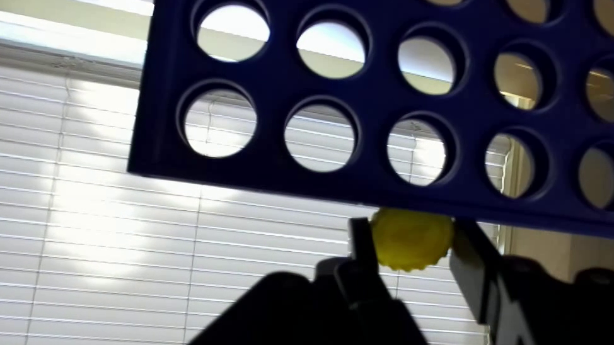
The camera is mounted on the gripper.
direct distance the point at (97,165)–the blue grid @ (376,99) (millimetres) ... 615
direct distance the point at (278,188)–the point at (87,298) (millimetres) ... 609
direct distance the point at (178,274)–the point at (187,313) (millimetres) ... 59
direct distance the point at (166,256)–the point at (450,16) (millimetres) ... 611
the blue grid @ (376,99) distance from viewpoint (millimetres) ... 156
